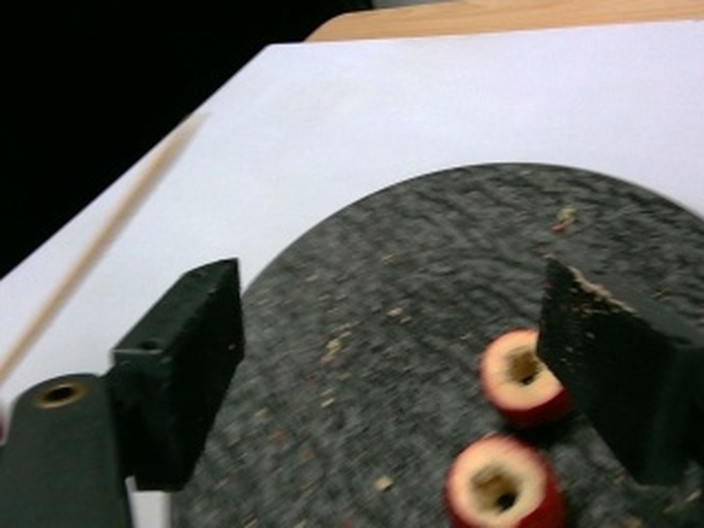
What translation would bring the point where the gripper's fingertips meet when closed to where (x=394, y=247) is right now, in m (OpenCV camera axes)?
(0.009, -0.014, 0.106)

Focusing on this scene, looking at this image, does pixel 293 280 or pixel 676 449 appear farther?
pixel 293 280

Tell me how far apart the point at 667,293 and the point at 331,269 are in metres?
0.134

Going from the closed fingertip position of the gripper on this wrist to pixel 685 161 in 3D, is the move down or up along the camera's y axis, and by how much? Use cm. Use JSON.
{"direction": "up", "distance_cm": 5.0}

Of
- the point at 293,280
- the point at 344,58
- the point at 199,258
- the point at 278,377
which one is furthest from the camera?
the point at 344,58

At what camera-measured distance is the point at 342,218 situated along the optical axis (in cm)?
23.5

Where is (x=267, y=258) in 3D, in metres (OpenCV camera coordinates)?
(-0.049, -0.003, 0.281)

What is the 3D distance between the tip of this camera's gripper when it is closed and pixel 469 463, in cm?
5.6

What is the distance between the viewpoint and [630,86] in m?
0.242

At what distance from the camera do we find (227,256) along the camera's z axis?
11.82 inches

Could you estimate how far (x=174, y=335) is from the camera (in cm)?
7.0

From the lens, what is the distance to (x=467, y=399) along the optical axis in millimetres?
164

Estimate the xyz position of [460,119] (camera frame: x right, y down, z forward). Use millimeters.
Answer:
(66, -87, 287)

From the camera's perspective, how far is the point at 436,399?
0.169m

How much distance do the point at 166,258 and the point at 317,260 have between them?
0.492 feet

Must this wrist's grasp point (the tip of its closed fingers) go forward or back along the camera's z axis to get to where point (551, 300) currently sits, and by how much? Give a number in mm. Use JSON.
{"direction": "back", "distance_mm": 18}

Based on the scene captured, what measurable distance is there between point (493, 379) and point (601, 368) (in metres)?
0.069

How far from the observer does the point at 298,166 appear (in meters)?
0.336

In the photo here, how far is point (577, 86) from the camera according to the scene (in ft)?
0.854

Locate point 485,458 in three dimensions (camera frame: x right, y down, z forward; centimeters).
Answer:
(3.6, 5.3, 13.0)

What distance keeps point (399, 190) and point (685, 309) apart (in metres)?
0.127

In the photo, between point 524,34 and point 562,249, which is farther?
point 524,34

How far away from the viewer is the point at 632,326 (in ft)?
0.234

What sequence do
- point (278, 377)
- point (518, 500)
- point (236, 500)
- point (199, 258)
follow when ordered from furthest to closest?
point (199, 258) > point (278, 377) > point (236, 500) > point (518, 500)

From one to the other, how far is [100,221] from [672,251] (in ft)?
1.390

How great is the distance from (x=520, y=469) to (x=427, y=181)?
13.8 cm

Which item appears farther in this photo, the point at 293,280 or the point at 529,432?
the point at 293,280
